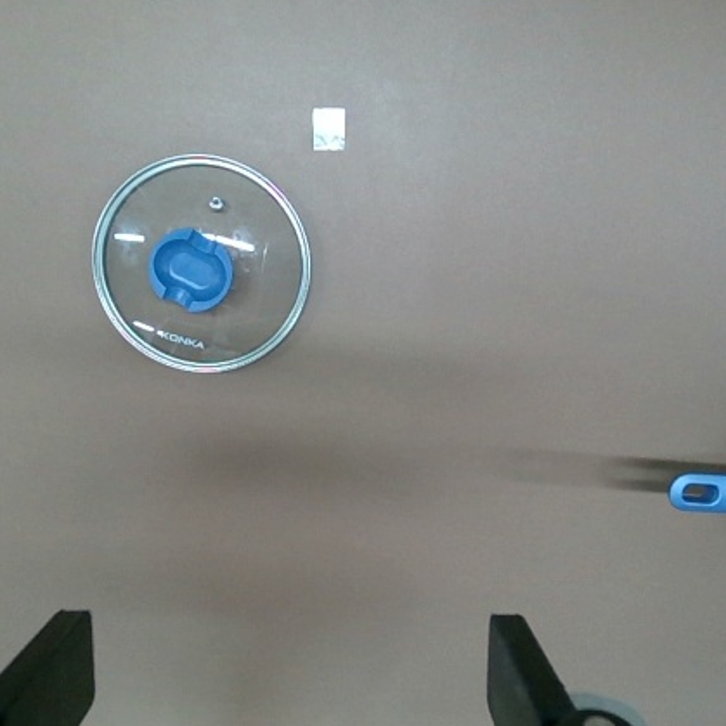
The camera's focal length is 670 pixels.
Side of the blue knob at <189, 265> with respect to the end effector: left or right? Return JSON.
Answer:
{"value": "left"}
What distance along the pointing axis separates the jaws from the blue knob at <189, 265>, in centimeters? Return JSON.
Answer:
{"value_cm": 35.4}
